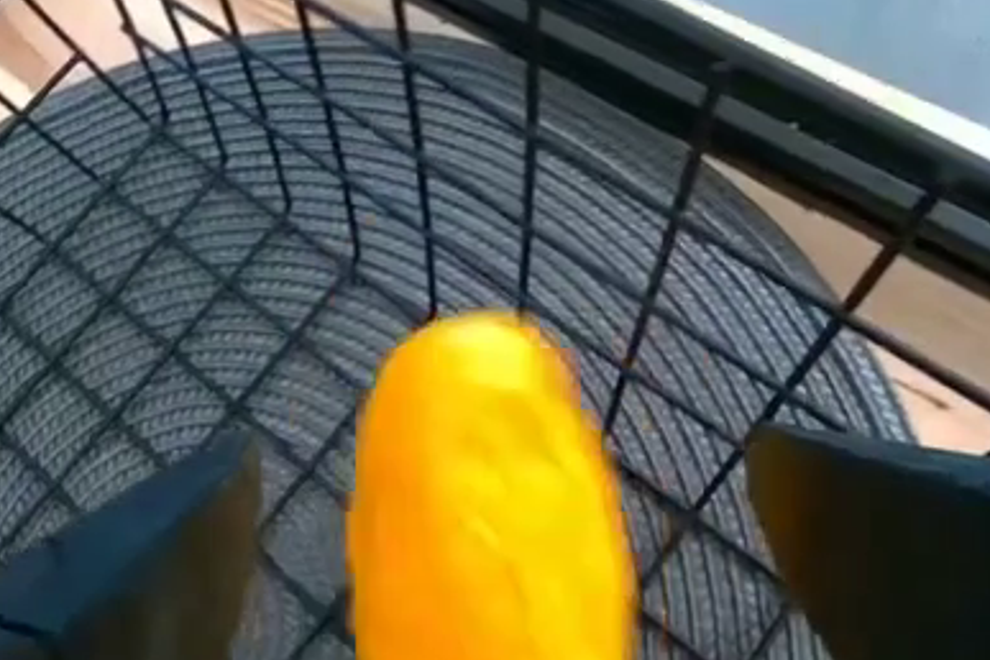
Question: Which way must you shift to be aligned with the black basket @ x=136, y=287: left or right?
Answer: Left

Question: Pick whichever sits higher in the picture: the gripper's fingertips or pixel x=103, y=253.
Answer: Pixel x=103, y=253

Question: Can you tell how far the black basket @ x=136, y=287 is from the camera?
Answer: 0.256 m

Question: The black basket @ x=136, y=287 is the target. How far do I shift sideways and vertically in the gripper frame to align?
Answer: Left: 0.102 m, down: 0.025 m

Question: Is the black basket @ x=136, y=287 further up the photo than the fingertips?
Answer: Yes

